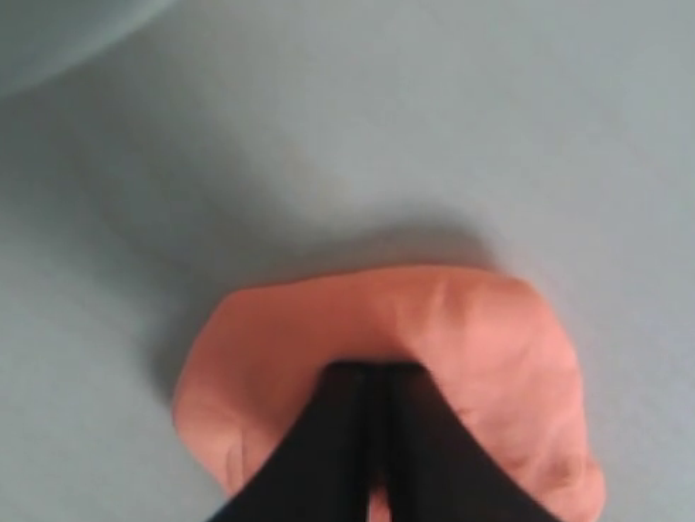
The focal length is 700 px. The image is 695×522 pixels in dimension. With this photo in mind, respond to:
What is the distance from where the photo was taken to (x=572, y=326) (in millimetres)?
113

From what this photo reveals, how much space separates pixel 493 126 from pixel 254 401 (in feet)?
0.189

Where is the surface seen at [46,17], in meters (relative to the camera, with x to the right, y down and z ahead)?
(-0.044, -0.035, 0.102)

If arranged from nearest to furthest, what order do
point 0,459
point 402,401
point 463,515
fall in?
point 463,515 → point 402,401 → point 0,459

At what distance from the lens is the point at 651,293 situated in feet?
0.363

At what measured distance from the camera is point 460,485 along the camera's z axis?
0.080 m

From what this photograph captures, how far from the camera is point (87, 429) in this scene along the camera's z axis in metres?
0.129

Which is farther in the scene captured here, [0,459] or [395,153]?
[0,459]

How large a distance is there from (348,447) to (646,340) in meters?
0.055

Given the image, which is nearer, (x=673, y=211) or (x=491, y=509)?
(x=491, y=509)

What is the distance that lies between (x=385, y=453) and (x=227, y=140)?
0.180 ft

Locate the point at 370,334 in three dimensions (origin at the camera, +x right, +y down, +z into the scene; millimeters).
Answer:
(4, 11, 108)

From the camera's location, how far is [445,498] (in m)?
0.078

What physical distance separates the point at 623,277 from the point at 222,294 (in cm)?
6.5

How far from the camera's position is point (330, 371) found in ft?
0.363

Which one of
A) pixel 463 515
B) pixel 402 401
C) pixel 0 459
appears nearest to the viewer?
pixel 463 515

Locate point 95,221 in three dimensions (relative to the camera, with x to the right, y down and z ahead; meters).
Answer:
(-0.041, -0.007, 0.116)

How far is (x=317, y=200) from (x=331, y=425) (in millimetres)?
36

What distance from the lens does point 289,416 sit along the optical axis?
114 mm

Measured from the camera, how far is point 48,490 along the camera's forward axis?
13.4cm

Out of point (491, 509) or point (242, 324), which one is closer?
point (491, 509)

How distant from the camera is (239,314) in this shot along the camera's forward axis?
0.113 meters

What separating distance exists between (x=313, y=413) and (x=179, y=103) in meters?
0.052
